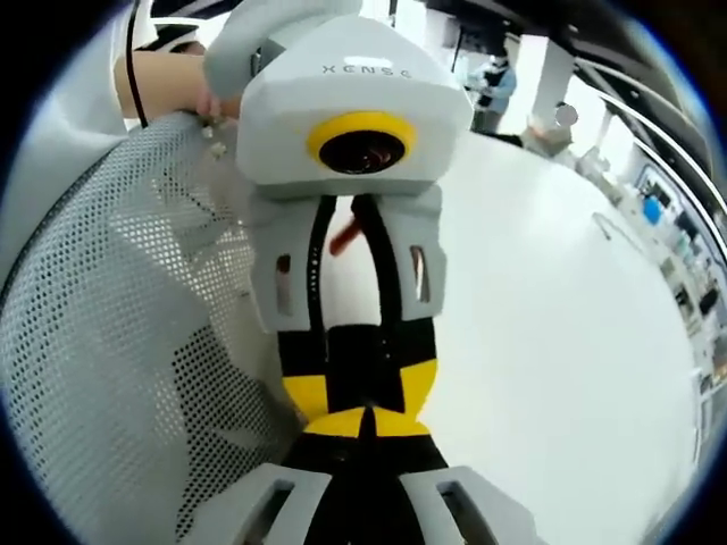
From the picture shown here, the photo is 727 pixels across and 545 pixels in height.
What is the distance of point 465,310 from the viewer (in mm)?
184

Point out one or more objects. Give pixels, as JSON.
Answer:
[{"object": "white tabletop", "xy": [569, 341]}, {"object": "mesh", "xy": [125, 319]}]

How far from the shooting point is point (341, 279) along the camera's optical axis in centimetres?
19.1

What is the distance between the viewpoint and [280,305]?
9.8cm

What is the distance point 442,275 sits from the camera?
102 mm

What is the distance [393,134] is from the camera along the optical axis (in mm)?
45

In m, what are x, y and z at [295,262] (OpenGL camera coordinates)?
(-0.028, 0.013, -0.094)

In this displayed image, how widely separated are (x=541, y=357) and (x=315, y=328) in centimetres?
18.7

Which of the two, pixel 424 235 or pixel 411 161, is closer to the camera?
pixel 411 161

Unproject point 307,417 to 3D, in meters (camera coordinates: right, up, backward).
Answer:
(-0.028, -0.062, -0.107)

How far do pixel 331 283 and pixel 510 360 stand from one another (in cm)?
15.6

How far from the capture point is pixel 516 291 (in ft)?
0.660

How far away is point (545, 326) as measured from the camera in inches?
7.06

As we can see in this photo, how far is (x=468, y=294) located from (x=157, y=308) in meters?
0.240

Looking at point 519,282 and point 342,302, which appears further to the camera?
point 519,282

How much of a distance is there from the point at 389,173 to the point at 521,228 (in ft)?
0.950

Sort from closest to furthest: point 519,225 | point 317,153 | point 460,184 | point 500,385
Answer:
1. point 317,153
2. point 500,385
3. point 519,225
4. point 460,184

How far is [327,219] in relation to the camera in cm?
10.0
